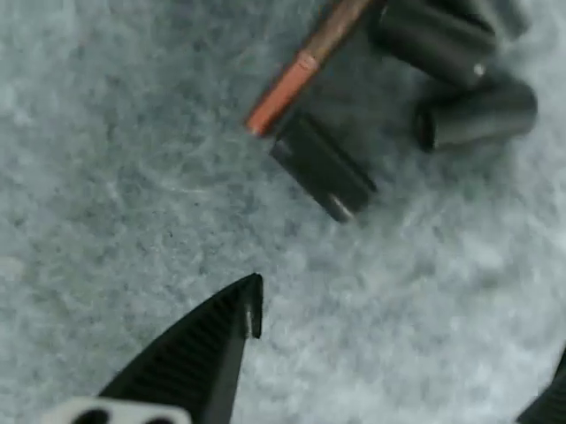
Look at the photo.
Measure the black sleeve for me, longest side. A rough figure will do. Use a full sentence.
Taking its longest dimension, the black sleeve measures about 36 millimetres.

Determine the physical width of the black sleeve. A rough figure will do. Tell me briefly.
Edge to edge, the black sleeve spans 17 millimetres.

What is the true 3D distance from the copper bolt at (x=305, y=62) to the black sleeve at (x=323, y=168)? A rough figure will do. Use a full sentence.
A string stretched from the copper bolt to the black sleeve would measure 33 millimetres.

